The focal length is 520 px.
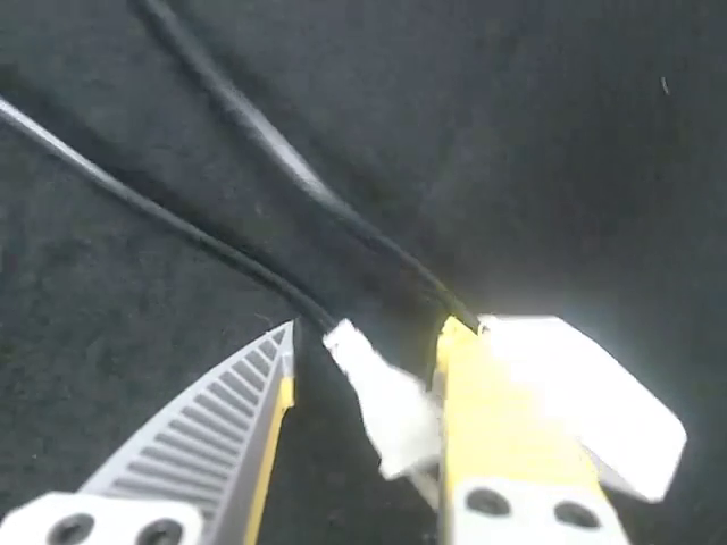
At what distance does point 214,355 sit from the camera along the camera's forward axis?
0.13 metres

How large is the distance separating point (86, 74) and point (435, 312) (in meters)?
0.10

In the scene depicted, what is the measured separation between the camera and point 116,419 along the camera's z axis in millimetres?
126

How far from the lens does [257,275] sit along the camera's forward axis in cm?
12.4

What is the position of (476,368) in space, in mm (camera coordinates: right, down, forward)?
(26, 21, 107)

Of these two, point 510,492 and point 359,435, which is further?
point 359,435

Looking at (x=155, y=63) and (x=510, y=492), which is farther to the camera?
(x=155, y=63)

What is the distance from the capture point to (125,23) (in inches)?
4.48

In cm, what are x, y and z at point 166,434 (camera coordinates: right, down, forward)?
(-3.1, 2.9, 8.7)

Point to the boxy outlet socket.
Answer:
(592, 391)

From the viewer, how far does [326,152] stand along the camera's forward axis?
12.2 cm

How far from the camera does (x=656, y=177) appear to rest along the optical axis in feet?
0.43

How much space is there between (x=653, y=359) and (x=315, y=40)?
0.12m

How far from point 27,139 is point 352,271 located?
79 mm

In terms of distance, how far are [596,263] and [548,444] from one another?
6.4 cm

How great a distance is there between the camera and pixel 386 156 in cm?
12.3

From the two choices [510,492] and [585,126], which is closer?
[510,492]

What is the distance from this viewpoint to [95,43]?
0.11 m
